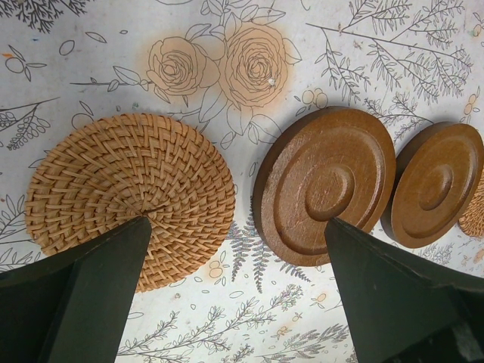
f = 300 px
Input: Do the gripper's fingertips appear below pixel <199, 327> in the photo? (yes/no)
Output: no
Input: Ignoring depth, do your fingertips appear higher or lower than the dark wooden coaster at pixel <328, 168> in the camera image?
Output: lower
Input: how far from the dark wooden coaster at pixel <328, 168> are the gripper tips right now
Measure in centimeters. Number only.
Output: 7.5
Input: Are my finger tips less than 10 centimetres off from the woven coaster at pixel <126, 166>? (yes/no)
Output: yes
